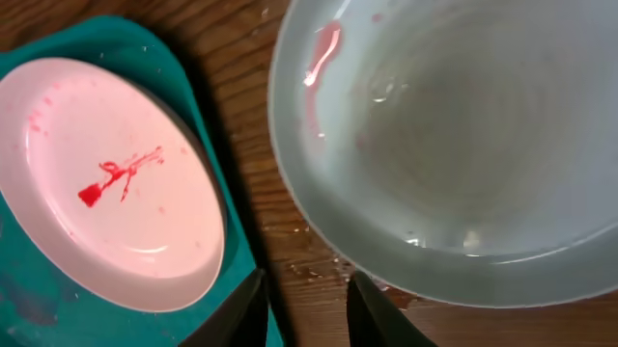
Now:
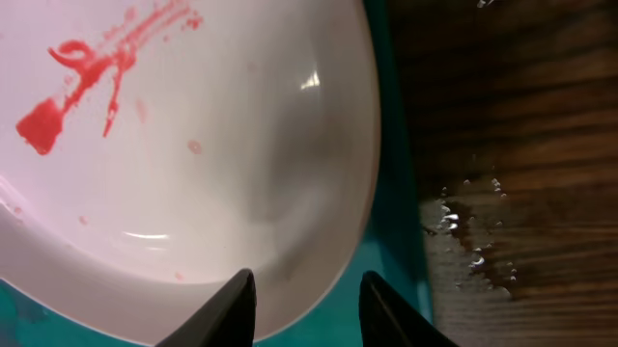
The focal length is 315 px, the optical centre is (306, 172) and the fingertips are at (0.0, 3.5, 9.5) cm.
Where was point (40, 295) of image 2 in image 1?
[82, 280]
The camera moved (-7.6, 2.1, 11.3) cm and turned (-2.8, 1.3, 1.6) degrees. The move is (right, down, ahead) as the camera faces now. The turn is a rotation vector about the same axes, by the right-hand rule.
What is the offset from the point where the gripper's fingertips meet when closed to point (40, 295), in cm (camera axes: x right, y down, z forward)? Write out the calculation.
In image 1: (82, 280)
Lens distortion: too large to triangulate
Depth ~ 15.6 cm
Right of the camera ~ -13.4 cm
Down from the camera ~ 6.2 cm
From the fingertips = (right, down, depth) - fingertips = (-13.4, 6.2, 15.6) - (0.0, 3.5, 9.5) = (-13.4, 2.7, 6.1) cm
Is that point where the fingertips would close? no
